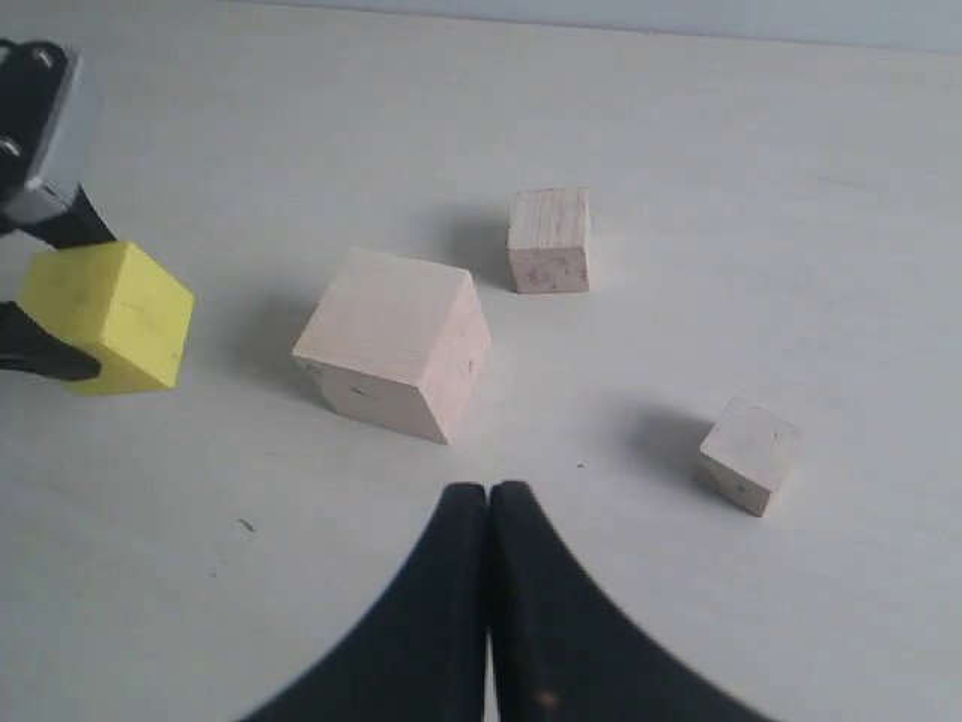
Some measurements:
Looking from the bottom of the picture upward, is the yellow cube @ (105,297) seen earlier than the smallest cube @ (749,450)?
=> no
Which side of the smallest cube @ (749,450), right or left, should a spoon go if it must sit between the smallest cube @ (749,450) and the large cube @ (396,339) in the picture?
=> left
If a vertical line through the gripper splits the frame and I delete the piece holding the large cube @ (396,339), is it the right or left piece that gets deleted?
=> left
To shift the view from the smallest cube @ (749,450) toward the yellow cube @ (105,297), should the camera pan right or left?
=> left
